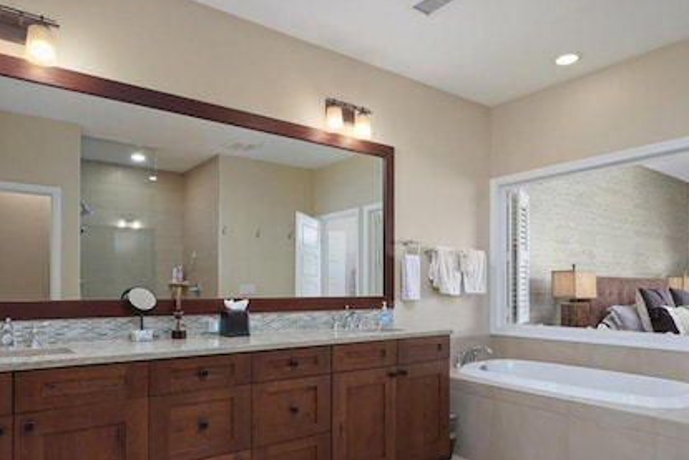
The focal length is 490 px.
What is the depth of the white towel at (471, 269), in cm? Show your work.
Edges: (472, 248), (472, 294)
Real size ≈ 38.3 cm
Size in pixels = 294 − 248 = 46 px
Distance = focal length × real size ÷ size in pixels = 490 × 38.3 ÷ 46 = 408.0 cm
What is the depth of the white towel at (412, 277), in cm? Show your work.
Edges: (411, 254), (411, 301)
Real size ≈ 35.7 cm
Size in pixels = 301 − 254 = 47 px
Distance = focal length × real size ÷ size in pixels = 490 × 35.7 ÷ 47 = 372.2 cm
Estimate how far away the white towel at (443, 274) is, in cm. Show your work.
Edges: (445, 247), (445, 295)
Real size ≈ 38.2 cm
Size in pixels = 295 − 247 = 48 px
Distance = focal length × real size ÷ size in pixels = 490 × 38.2 ÷ 48 = 390.0 cm
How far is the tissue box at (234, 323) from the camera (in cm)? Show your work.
Edges: (219, 323), (250, 323)
Real size ≈ 17.0 cm
Size in pixels = 250 − 219 = 31 px
Distance = focal length × real size ÷ size in pixels = 490 × 17.0 ÷ 31 = 268.7 cm
